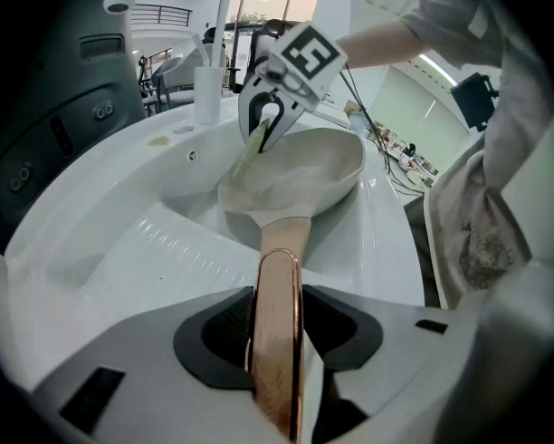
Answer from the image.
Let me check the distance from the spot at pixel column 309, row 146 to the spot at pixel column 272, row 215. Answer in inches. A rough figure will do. Approx. 9 inches.
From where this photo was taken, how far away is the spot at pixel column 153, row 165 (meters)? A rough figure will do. Approx. 0.15 meters.
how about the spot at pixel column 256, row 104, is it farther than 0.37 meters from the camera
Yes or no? No.
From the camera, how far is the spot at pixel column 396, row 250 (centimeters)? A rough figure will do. Approx. 12 centimeters.
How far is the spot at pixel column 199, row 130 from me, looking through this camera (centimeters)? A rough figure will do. Approx. 21 centimeters.
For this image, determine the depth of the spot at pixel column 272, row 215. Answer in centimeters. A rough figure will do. Approx. 15 centimeters.
